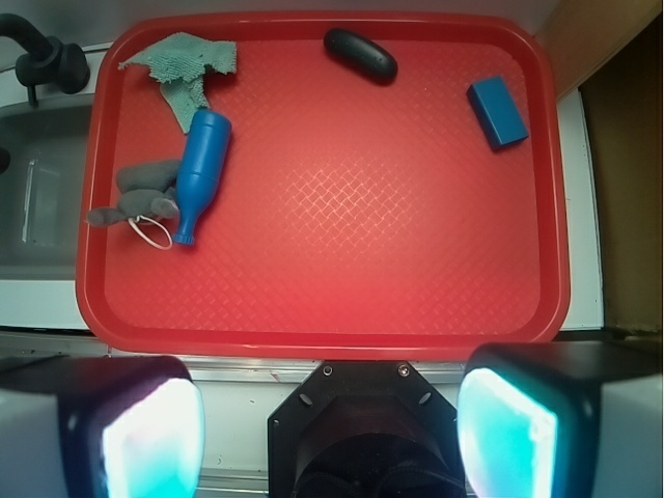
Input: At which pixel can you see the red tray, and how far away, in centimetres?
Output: (342, 312), 29.5 cm
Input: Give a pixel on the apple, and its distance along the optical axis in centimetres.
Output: I don't see the apple anywhere in the frame.
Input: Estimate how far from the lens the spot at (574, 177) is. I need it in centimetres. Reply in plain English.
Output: It's 30.3 cm away.
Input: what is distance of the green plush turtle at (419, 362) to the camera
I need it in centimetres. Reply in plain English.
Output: There isn't a green plush turtle in this view.
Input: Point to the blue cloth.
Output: (185, 70)
